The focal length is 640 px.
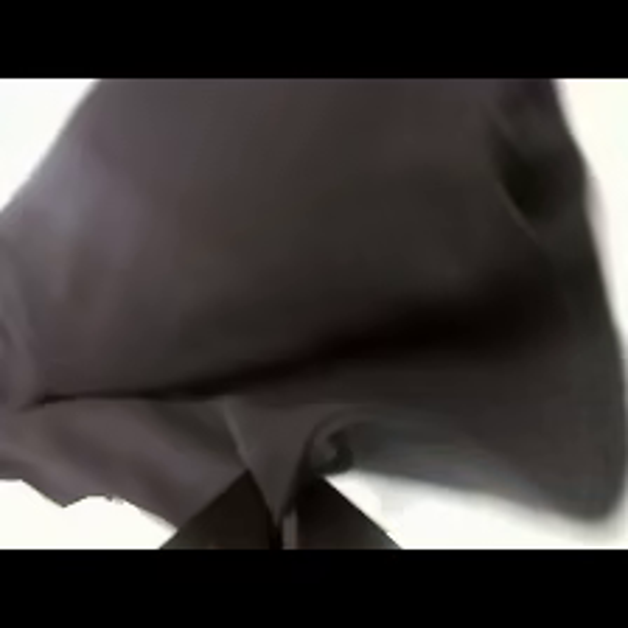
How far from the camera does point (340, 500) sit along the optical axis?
15.8 cm
